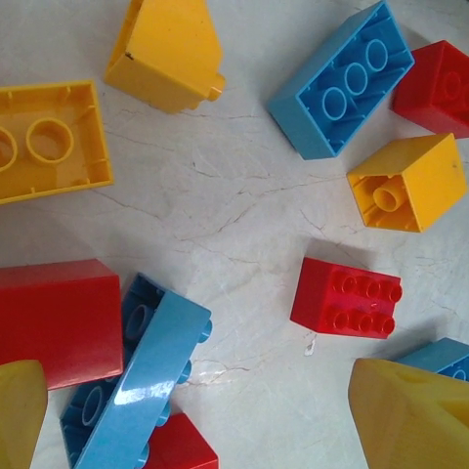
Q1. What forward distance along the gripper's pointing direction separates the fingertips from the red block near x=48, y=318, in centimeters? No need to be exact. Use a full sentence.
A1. Depth-wise, along the approach, the red block near x=48, y=318 lies in front of the fingers by 2 centimeters.

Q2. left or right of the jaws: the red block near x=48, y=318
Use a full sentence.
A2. With the gripper as reference, the red block near x=48, y=318 sits to the left.

